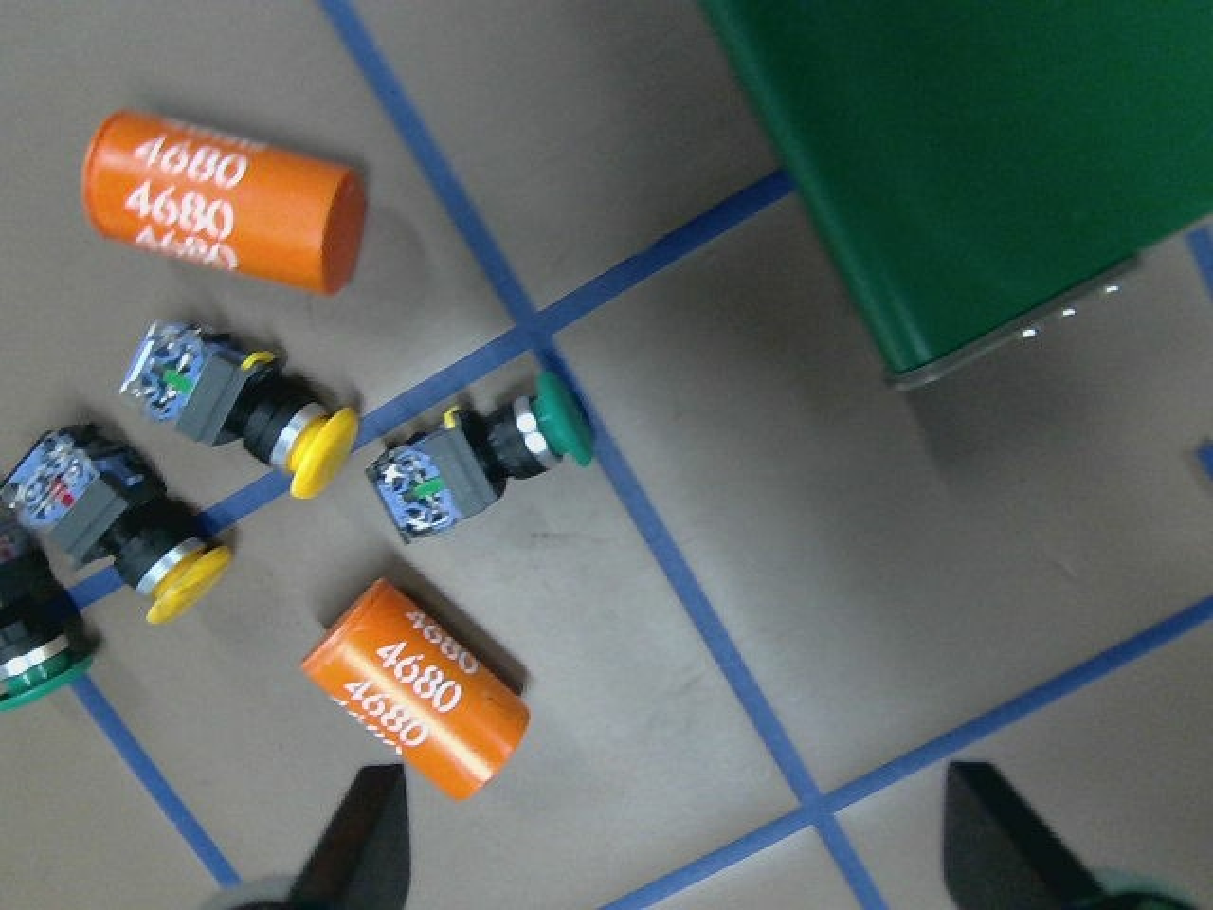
Jaw opening for the orange cylinder located at (175, 188), in centimeters?
4.4cm
What's the range from the camera to the orange cylinder located at (175, 188), in centimeters?
28.3cm.
